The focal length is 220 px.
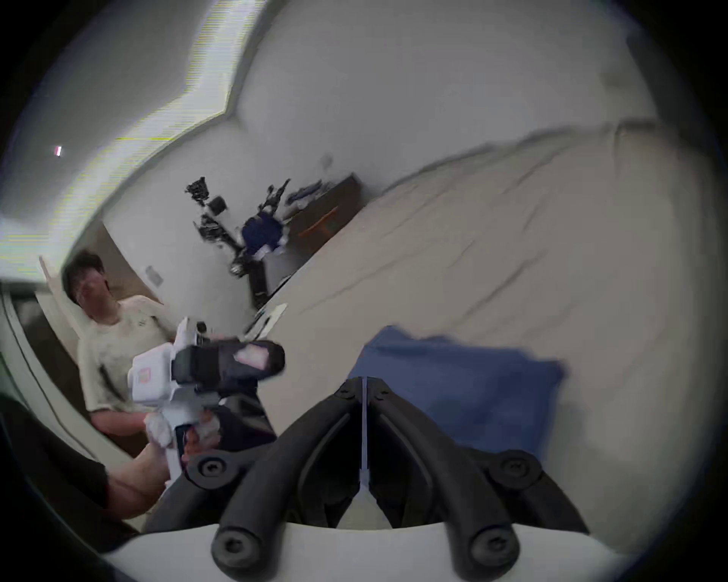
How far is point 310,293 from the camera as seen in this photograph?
75.8cm

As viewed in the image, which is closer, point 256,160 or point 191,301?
point 191,301

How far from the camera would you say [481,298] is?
0.275 m

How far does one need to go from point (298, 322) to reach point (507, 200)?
0.654m

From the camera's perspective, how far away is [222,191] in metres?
1.905

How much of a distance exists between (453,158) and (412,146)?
33.5 cm

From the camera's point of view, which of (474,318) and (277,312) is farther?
(277,312)

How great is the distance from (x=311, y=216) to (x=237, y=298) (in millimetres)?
1290

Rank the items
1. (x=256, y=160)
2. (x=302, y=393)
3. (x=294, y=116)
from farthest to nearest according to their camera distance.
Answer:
(x=256, y=160), (x=294, y=116), (x=302, y=393)

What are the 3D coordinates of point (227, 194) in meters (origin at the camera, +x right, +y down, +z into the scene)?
(-1.523, -1.085, 1.947)

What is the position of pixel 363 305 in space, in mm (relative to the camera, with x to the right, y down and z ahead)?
(0, 30, 464)

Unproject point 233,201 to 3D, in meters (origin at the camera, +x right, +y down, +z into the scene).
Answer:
(-1.466, -1.014, 2.005)

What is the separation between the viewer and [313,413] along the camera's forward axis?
7.4 cm

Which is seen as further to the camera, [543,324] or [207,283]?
[207,283]

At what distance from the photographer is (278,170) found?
2.157m

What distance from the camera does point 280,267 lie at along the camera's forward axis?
6.579 feet

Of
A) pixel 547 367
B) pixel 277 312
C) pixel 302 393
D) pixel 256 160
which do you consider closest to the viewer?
pixel 547 367

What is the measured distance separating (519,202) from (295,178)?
7.652 feet

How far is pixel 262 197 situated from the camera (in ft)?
7.148

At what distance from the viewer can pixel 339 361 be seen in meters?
0.376

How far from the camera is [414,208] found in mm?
740

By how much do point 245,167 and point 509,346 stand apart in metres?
2.772

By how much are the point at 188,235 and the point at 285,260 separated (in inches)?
42.57
